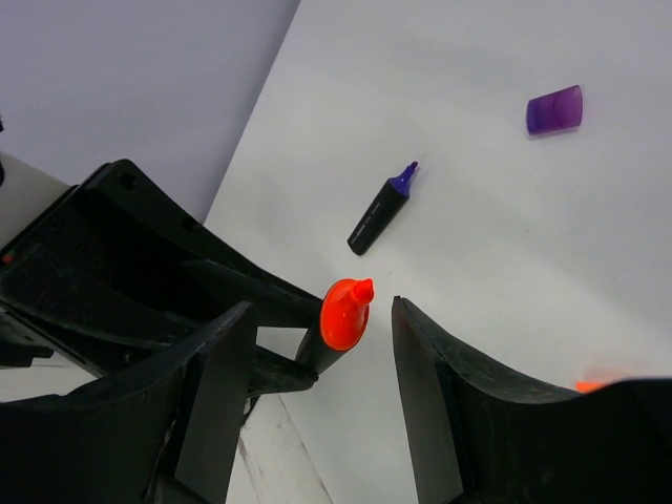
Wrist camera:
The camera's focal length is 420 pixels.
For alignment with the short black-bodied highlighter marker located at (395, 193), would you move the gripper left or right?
Pretty sure it's right.

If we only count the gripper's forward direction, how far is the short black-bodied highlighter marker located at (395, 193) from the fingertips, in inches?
Approx. 7.3 inches.

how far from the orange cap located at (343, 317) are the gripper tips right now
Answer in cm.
1.6 centimeters.

